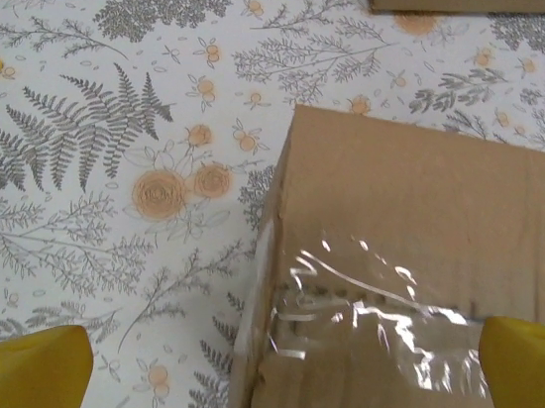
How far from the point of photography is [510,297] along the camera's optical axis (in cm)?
13.4

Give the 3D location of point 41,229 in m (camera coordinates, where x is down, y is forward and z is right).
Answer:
(0.019, 0.282, -0.170)

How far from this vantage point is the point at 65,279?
275 millimetres

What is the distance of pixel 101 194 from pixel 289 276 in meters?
0.217

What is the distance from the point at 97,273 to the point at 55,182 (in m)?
0.078

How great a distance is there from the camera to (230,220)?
29.8 cm

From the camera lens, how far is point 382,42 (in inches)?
14.00

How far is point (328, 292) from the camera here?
0.127 m

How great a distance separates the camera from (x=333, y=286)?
12.7 centimetres

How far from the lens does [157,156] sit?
30.5cm

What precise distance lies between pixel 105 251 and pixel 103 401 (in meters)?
0.101

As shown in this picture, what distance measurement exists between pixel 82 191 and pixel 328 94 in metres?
0.215

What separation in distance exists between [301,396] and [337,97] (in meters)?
0.267

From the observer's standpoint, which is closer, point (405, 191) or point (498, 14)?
point (405, 191)

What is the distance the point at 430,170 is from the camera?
0.467ft

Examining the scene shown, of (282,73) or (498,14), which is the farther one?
(498,14)

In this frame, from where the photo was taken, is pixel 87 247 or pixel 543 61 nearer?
pixel 87 247

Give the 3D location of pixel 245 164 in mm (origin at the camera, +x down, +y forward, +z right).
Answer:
(-32, 311, -22)

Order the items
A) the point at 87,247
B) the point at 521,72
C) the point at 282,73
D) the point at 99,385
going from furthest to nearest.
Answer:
the point at 521,72
the point at 282,73
the point at 87,247
the point at 99,385

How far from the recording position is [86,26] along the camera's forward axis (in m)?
0.327

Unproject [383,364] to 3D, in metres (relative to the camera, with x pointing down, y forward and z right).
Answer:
(0.053, 0.126, 0.037)

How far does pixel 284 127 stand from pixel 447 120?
0.148m

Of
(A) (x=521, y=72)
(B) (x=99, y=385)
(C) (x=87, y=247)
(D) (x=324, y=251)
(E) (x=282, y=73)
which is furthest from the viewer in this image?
(A) (x=521, y=72)
